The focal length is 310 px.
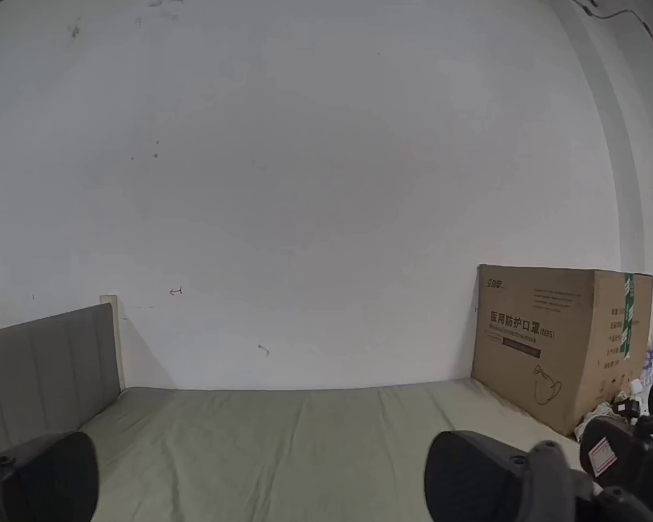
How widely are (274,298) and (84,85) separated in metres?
1.335

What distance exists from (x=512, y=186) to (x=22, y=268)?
7.529ft

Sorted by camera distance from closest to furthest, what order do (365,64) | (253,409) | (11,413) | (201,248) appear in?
(11,413), (253,409), (201,248), (365,64)

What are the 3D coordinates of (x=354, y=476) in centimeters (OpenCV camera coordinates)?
(8.6, 47.7, 58.0)

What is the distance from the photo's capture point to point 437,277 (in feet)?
4.042

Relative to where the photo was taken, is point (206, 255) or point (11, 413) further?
point (206, 255)

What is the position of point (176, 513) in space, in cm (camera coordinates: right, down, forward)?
(-25.8, 47.6, 39.1)

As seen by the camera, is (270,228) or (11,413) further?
(270,228)

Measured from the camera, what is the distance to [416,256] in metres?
1.215

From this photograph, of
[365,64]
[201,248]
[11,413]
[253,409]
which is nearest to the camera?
[11,413]

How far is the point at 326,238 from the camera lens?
3.767 ft

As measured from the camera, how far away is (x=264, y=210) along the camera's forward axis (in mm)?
1108

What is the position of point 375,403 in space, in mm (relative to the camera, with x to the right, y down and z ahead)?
(187, 490, 996)

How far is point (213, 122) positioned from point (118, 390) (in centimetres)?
111.6

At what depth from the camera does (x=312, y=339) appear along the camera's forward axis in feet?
3.709

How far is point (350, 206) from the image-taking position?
1168mm

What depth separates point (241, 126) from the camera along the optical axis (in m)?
1.097

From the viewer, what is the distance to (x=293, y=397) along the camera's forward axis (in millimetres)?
1031

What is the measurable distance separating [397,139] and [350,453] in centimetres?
114.0

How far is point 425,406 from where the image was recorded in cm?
95.5

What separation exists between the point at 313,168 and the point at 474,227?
2.402ft

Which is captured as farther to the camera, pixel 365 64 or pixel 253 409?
pixel 365 64

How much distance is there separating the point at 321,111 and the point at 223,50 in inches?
20.25
